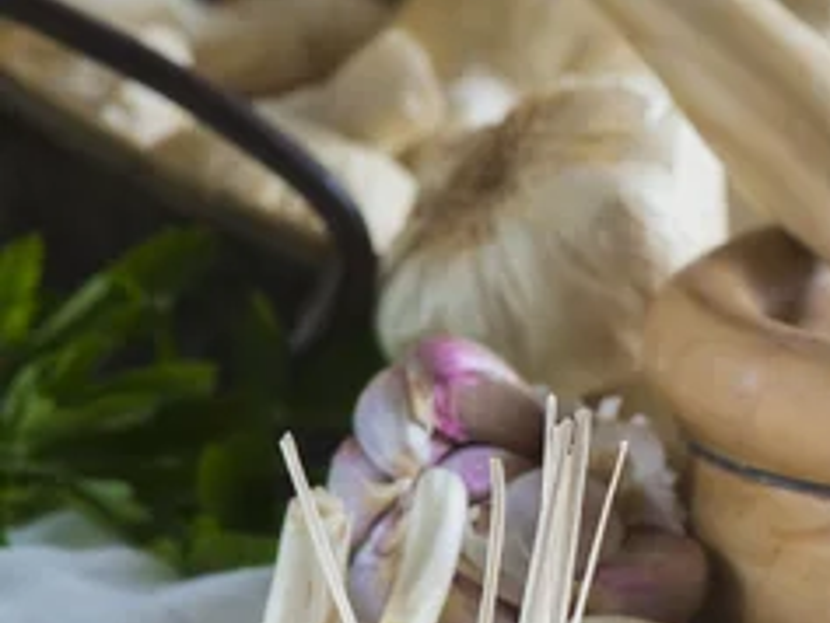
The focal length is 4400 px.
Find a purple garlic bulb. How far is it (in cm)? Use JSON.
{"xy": [464, 442], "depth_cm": 59.5}
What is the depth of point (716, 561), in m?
0.590
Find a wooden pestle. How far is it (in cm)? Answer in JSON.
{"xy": [782, 103], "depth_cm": 62.0}
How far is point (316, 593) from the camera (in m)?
0.547
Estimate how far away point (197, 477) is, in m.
0.687
